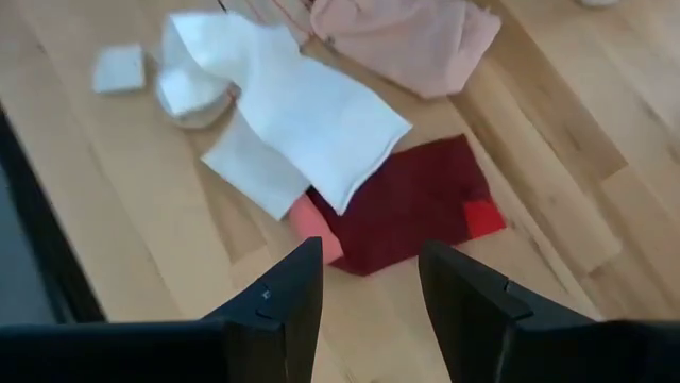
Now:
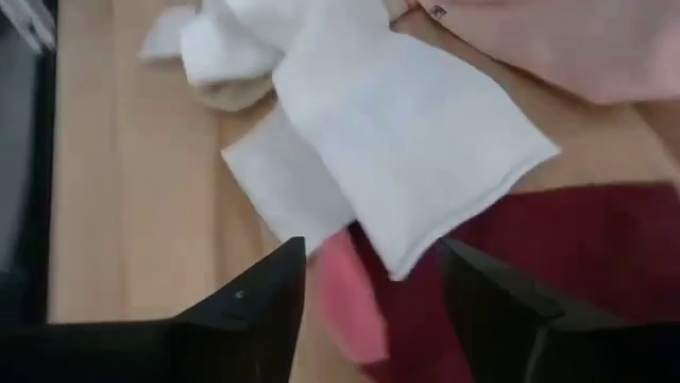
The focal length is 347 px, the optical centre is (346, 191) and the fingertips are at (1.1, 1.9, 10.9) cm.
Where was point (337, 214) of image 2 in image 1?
[296, 184]
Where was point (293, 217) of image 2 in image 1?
[268, 191]
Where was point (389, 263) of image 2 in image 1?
[335, 206]
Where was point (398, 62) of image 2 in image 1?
[313, 82]
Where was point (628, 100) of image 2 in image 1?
[440, 96]
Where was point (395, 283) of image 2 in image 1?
[340, 216]
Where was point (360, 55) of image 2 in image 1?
[289, 80]
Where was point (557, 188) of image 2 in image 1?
[413, 147]
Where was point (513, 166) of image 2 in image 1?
[389, 139]
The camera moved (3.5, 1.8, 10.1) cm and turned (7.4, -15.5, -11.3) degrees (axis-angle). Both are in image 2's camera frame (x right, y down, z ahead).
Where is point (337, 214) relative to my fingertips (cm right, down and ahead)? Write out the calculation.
Same point in image 1: (296, 184)
Lens distortion: small
With the camera's turn undone = (296, 184) rotated by (-7.4, 15.5, 11.3) degrees = (388, 229)
Disparity in x = 388 - 337 = 51 px
Pixels from centre = 388 - 346 = 42 px
Depth = (focal length * move right - pixels from centre * move ahead) / disparity = (347 * 3.5 - 42 * 10.1) / 51 = (1214.5 - 424.2) / 51 = 790.3 / 51 = 15.5 cm
Right of the camera = (x - centre x) * depth / focal length = (337 - 346) * 15.5 / 347 = -0.4 cm
Down from the camera = (y - centre y) * depth / focal length = (214 - 191) * 15.5 / 347 = 1.0 cm
From the fingertips = (right, down, depth) - fingertips = (-0.4, 1.0, 15.5) - (1.1, 1.9, 10.9) = (-1.5, -0.9, 4.6) cm
Would the fingertips close on that exact spot? no
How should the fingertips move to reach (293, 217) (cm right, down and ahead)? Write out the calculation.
Same point in image 1: (268, 191)
Lens distortion: small
With the camera's turn undone = (268, 191) rotated by (-7.4, 15.5, 11.3) degrees = (360, 230)
Disparity in x = 360 - 293 = 67 px
Pixels from centre = 360 - 346 = 14 px
Depth = (focal length * move right - pixels from centre * move ahead) / disparity = (347 * 3.5 - 14 * 10.1) / 67 = (1214.5 - 141.4) / 67 = 1073.1 / 67 = 16.0 cm
Right of the camera = (x - centre x) * depth / focal length = (293 - 346) * 16.0 / 347 = -2.4 cm
Down from the camera = (y - centre y) * depth / focal length = (217 - 191) * 16.0 / 347 = 1.2 cm
From the fingertips = (right, down, depth) - fingertips = (-2.4, 1.2, 16.0) - (1.1, 1.9, 10.9) = (-3.5, -0.7, 5.1) cm
Would the fingertips close on that exact spot? no
